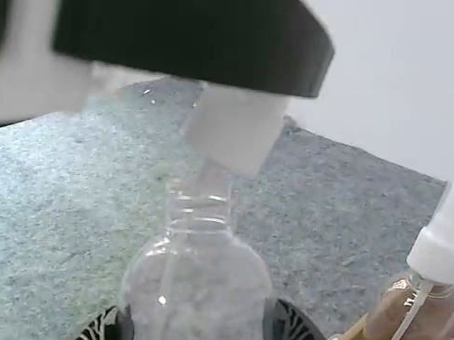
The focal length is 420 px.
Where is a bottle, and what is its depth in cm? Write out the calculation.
Position in the image: (196, 327)
Edges: (124, 311), (263, 315)
Size in pixels = √((263 - 124)² + (315 - 311)²) = 139 px
Actual size ≈ 3.9 cm
Distance from the camera = focal length × actual size / size in pixels = 420 × 3.9 / 139 = 11.8 cm
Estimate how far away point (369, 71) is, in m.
0.51
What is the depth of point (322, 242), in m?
0.43
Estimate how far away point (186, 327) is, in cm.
11.8
